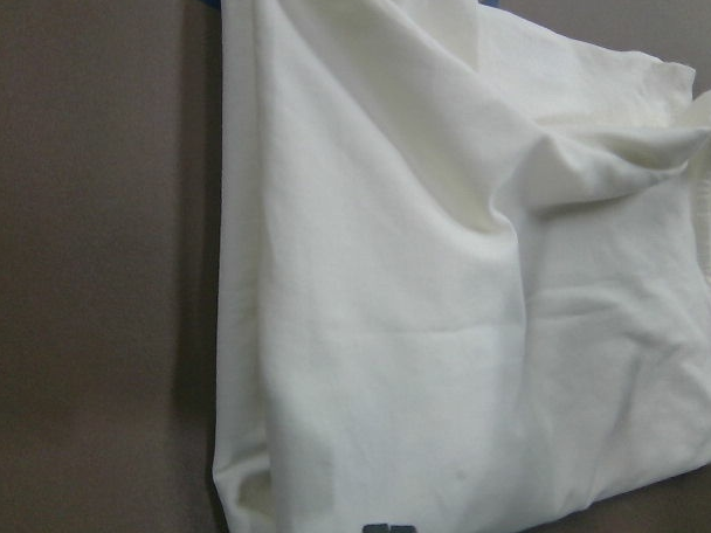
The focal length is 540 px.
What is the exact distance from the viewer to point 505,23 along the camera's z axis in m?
0.259

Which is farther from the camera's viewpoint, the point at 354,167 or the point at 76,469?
the point at 354,167

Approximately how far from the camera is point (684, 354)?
31.3cm

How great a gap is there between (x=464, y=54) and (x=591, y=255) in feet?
0.393

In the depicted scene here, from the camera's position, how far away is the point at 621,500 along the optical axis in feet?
0.951

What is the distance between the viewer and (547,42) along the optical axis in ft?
0.905

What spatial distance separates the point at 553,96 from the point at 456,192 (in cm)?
9.1

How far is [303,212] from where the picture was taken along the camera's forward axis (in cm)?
19.1

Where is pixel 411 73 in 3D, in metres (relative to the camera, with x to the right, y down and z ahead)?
(0.022, -0.077, 0.215)

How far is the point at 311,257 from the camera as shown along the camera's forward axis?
18.9 centimetres

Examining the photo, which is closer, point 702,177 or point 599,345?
point 599,345

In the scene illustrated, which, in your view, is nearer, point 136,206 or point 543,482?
point 136,206

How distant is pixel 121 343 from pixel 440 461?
123 millimetres

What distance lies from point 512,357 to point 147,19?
0.633 ft

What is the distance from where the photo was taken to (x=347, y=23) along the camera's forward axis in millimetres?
205

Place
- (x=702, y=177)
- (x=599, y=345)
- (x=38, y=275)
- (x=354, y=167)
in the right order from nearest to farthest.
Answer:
1. (x=38, y=275)
2. (x=354, y=167)
3. (x=599, y=345)
4. (x=702, y=177)

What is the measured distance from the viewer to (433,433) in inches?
8.15

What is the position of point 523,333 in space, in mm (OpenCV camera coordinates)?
(75, 30, 245)

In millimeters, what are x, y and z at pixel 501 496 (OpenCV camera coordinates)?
(61, 96, 228)

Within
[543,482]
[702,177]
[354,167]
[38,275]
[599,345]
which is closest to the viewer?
[38,275]

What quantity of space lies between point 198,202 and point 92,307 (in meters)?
0.047

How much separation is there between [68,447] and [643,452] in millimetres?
279

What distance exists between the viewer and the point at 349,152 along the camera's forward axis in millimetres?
203
